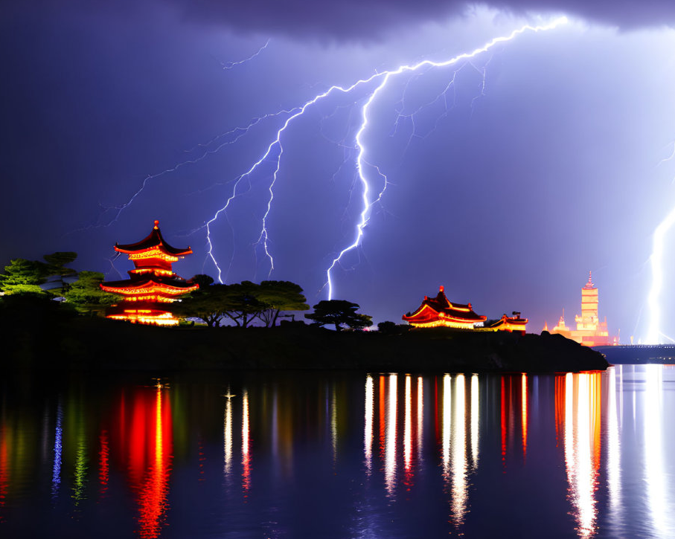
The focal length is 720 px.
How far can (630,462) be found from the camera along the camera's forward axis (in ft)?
59.2

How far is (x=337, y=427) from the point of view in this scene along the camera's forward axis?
23050 millimetres

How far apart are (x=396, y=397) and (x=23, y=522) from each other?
25314mm

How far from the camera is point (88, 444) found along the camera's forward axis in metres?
18.0

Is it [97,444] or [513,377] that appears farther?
[513,377]

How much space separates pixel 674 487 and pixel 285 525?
875 centimetres

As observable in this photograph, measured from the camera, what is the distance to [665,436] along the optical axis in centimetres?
2351

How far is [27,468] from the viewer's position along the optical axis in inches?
591

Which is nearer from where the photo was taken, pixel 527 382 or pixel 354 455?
pixel 354 455

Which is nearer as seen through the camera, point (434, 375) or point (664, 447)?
point (664, 447)

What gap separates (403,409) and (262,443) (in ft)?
36.6

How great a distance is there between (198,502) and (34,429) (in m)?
10.3

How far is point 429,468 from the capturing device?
53.5 feet

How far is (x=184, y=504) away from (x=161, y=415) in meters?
12.5

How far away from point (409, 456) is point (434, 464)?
1092mm

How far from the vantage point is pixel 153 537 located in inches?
406

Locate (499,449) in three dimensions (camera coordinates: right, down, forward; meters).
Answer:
(4.37, 4.85, 19.54)

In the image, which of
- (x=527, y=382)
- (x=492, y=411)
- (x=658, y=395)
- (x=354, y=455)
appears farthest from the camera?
(x=527, y=382)

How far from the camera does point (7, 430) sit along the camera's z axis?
66.5 feet

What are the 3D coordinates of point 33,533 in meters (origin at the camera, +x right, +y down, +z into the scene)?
(-4.36, 3.79, 10.38)

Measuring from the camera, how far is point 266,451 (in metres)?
18.1

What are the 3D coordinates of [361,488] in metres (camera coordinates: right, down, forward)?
(0.46, 4.26, 14.07)

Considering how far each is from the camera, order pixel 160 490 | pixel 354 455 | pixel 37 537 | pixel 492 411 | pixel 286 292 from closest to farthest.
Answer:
pixel 37 537, pixel 160 490, pixel 354 455, pixel 492 411, pixel 286 292
